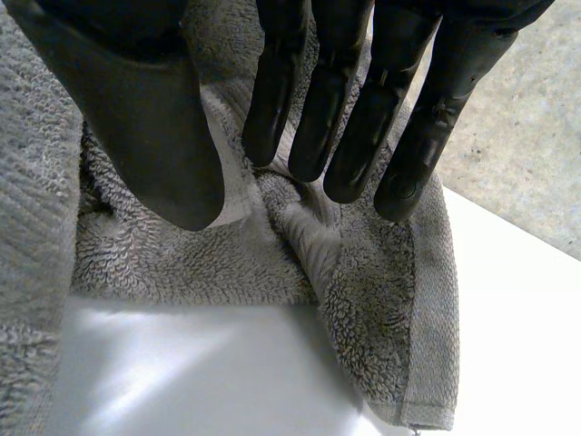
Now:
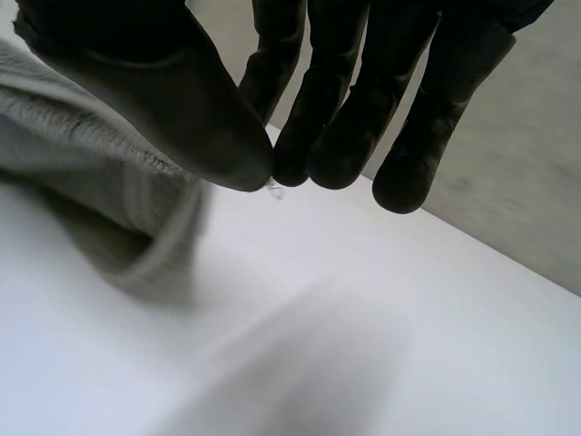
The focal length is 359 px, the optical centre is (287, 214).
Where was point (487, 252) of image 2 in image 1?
[501, 220]
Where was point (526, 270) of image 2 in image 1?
[540, 240]
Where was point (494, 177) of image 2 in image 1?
[508, 144]
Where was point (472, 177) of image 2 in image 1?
[485, 145]
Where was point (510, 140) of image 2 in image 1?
[527, 105]
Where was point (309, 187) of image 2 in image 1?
hidden
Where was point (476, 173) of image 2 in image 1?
[489, 141]
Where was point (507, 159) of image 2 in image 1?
[523, 125]
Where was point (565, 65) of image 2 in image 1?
out of view
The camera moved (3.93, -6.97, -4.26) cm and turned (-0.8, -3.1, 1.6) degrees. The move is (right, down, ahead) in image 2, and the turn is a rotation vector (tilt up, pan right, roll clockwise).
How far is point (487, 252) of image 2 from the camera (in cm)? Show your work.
In image 1: (501, 220)
Lens distortion: small
Corrected for the turn = (501, 220) rotated by (0.8, 3.1, -1.6) degrees = (528, 209)
Shift in y = 209 - 252 = -43 px
Pixels from centre = 209 - 214 = -5 px
Depth = (focal length · move down - pixels from centre · move ahead) / shift = (359 · (-6.97) - (-5) · (-4.26)) / (-43) = (-2502.23 - 21.3) / (-43) = -2523.53 / (-43) = 58.7 cm
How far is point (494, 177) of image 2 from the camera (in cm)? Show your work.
In image 1: (508, 144)
Lens distortion: small
Corrected for the turn = (508, 144) rotated by (0.8, 3.1, -1.6) degrees = (534, 129)
Shift in y = 129 - 177 = -48 px
Pixels from centre = 129 - 214 = -85 px
Depth = (focal length · move down - pixels from centre · move ahead) / shift = (359 · (-6.97) - (-85) · (-4.26)) / (-48) = (-2502.23 - 362.1) / (-48) = -2864.33 / (-48) = 59.7 cm
